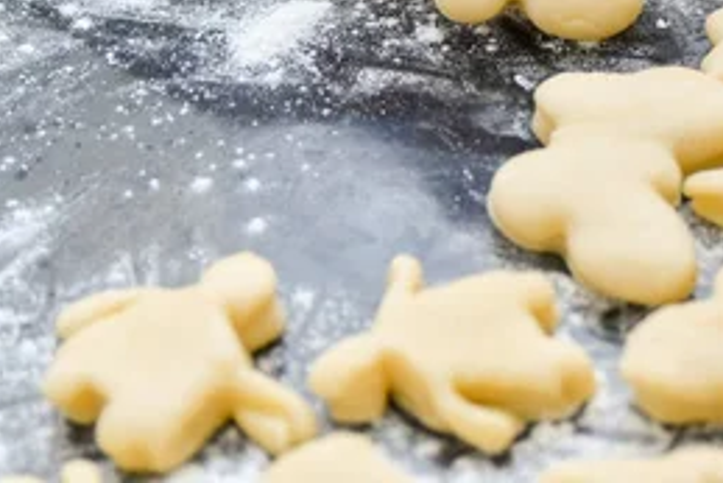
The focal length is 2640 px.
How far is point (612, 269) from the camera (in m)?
0.44
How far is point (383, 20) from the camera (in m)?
0.50
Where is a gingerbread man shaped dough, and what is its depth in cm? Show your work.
Pixel: (177, 367)
Edge pixels: (43, 386), (280, 336)
Size in the image = √((280 - 43)² + (386 - 336)²) = 242 px
Physical size ≈ 3.9 cm
Depth = focal length · physical size / size in the image = 2640 · 3.9 / 242 = 42.5 cm
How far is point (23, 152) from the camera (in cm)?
47.6
